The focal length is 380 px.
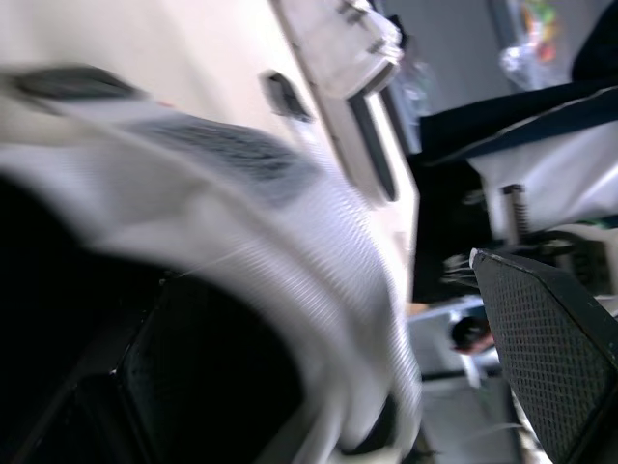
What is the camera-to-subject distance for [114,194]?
0.236 ft

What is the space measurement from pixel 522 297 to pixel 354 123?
289mm

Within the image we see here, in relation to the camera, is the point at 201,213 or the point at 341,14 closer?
the point at 201,213

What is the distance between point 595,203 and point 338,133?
0.773 meters

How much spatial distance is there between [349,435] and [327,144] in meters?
0.288

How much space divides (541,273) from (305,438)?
0.056m

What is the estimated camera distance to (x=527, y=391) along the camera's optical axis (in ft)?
0.246

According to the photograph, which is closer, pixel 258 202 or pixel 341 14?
pixel 258 202

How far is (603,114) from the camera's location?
0.763 m

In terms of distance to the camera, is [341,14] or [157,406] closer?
[157,406]

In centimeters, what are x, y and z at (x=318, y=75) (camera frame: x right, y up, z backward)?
(0.6, 13.6, -32.9)

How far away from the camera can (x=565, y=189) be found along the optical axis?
84.2cm

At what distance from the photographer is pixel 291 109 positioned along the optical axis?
10.99 inches

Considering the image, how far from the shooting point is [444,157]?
853 millimetres

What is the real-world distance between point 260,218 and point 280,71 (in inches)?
9.82

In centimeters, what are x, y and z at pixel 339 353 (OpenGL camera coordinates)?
(0.5, -2.3, -7.4)

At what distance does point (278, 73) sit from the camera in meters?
0.279

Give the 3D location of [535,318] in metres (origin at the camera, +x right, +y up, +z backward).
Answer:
(0.043, -0.016, -0.072)

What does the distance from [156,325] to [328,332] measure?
0.031 meters

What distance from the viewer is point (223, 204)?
68mm

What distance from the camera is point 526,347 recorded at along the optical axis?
0.075m
